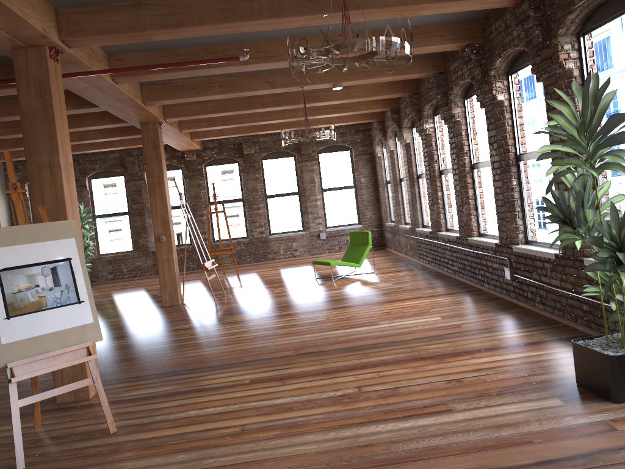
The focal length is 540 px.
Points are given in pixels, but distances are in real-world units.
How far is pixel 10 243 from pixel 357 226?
10847 mm

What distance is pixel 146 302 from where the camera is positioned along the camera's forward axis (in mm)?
9777

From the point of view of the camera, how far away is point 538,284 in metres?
5.76

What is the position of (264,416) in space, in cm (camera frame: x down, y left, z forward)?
(148, 34, 388)

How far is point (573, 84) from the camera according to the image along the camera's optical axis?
11.5ft

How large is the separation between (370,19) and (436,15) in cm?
334

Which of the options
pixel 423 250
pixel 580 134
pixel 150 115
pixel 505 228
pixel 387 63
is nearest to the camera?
pixel 580 134

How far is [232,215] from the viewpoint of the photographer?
555 inches

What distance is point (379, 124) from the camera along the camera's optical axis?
12.3m

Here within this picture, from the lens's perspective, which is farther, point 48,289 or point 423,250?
point 423,250

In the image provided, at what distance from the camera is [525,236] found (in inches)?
249

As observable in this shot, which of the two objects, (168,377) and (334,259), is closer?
(168,377)

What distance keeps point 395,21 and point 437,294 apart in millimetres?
5027

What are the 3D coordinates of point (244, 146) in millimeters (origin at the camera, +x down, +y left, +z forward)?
(-1603, 1726, 13713)

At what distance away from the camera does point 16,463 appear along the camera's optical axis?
346 cm

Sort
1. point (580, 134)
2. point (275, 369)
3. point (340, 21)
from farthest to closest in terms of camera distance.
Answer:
point (275, 369)
point (580, 134)
point (340, 21)

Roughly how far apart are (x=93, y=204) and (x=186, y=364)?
961 cm

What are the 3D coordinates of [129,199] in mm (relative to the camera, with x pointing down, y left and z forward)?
(-258, 4687, 13818)

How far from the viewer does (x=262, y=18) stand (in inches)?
188

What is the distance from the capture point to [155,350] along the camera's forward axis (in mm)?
6156

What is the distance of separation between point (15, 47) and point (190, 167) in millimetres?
9176

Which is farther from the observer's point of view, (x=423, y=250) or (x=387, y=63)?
(x=423, y=250)

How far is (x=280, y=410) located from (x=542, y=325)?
114 inches
